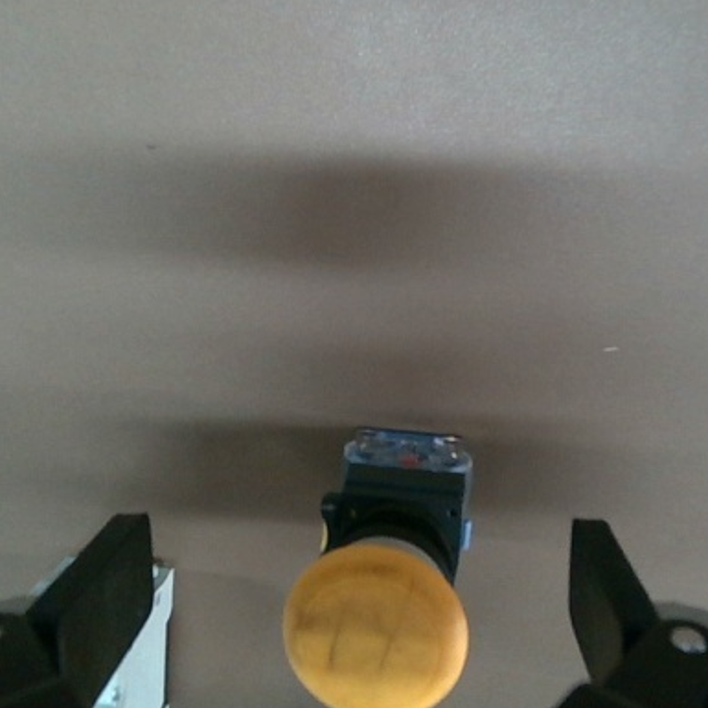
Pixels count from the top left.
- gripper move toward the yellow button at 376,628 (cm; use signs: + is right and down and forward): 0, 1, -2
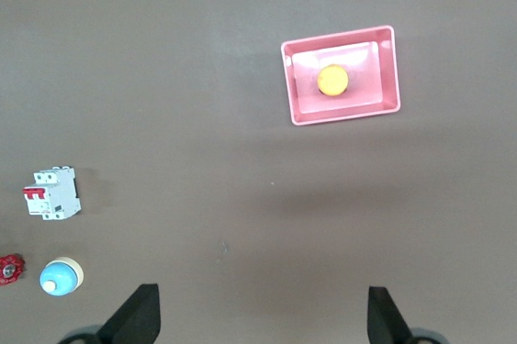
- gripper move toward the pink box at 339,36 (cm; positive means right and down and forward): 8, -19, 32
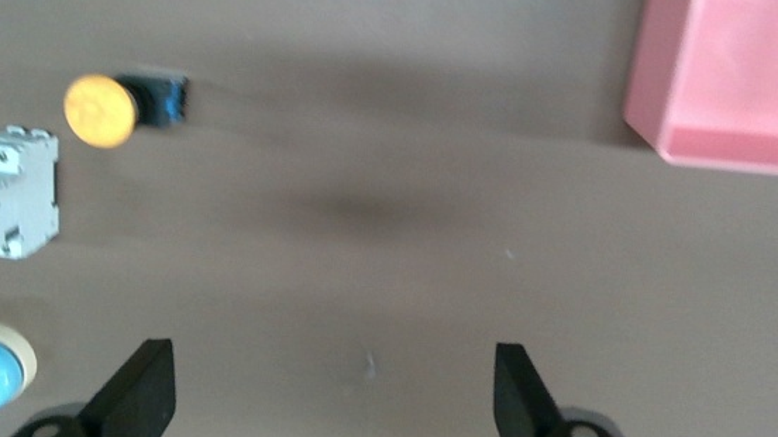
- gripper move toward the yellow button at 100,112 (cm; positive means right and down and forward): -14, -7, 14
